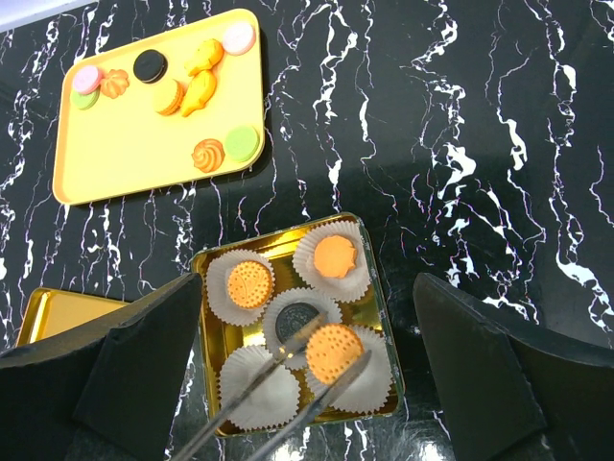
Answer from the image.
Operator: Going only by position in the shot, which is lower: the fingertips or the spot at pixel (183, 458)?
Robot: the spot at pixel (183, 458)
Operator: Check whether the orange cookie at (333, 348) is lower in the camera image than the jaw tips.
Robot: yes
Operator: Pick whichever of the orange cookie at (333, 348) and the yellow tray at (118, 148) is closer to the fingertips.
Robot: the orange cookie
